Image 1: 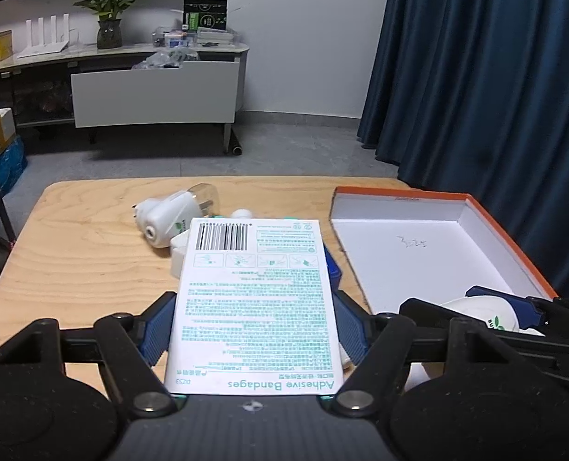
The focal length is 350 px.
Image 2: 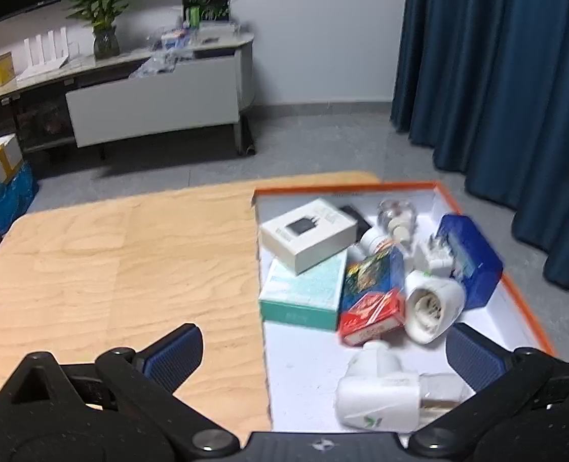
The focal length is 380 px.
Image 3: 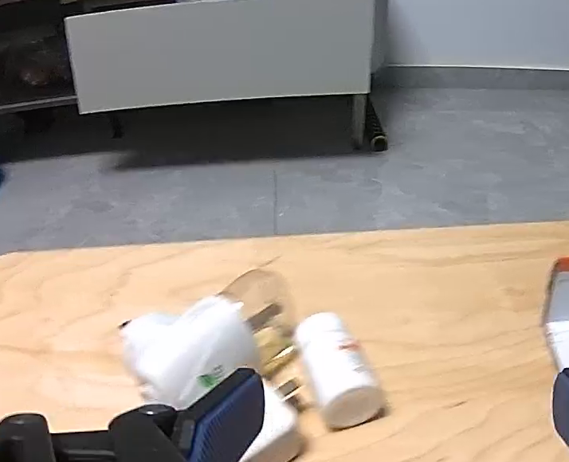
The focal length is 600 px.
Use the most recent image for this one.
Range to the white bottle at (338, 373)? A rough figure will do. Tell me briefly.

Around 11 inches.

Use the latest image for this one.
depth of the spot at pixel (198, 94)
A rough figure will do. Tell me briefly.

Estimated at 46 inches.

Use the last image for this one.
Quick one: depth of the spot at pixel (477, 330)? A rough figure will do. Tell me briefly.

About 13 inches from the camera.

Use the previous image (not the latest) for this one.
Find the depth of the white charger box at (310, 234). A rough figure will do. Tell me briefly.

Estimated at 13 inches.

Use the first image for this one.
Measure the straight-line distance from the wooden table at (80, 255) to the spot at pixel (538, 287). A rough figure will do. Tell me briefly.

Approximately 21 inches.

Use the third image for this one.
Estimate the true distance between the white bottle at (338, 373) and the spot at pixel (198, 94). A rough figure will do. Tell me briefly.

I get 38 inches.

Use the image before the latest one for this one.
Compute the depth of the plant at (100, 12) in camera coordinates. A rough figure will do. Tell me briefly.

44 inches.

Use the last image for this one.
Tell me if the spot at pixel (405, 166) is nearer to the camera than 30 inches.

No.

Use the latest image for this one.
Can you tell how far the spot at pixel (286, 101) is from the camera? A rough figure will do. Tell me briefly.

That's 63 inches.

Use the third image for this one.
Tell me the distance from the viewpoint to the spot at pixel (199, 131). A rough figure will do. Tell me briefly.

Around 58 inches.

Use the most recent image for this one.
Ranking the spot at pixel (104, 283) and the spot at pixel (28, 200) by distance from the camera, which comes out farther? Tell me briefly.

That would be the spot at pixel (28, 200).

